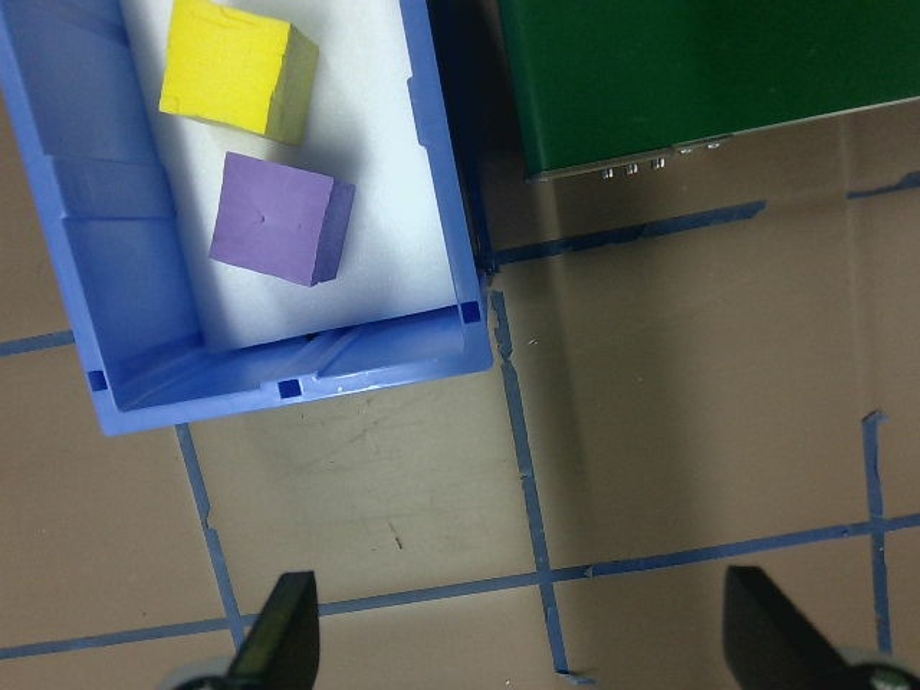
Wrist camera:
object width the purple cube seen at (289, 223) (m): 0.072
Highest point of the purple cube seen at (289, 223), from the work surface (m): 0.096
